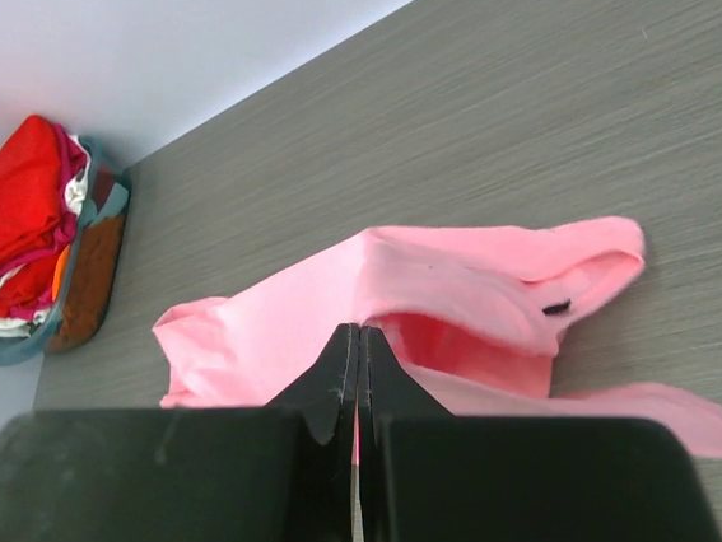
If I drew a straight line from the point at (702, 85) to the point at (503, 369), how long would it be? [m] roughly 0.270 metres
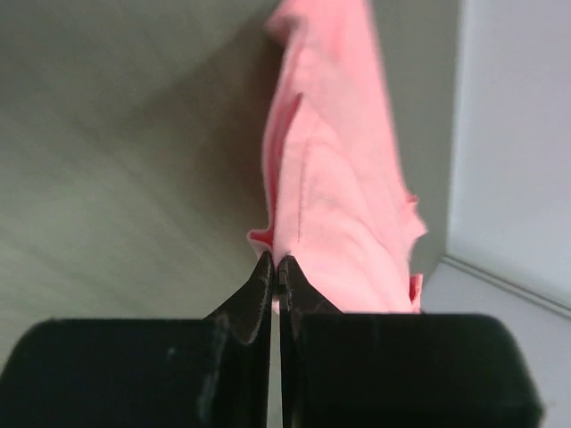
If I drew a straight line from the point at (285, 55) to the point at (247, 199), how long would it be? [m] roughly 0.119 metres
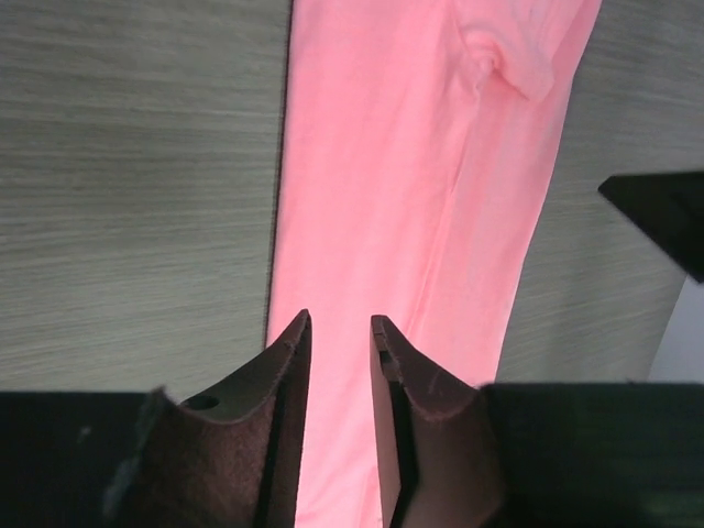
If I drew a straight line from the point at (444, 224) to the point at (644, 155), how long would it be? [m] roughly 0.236 metres
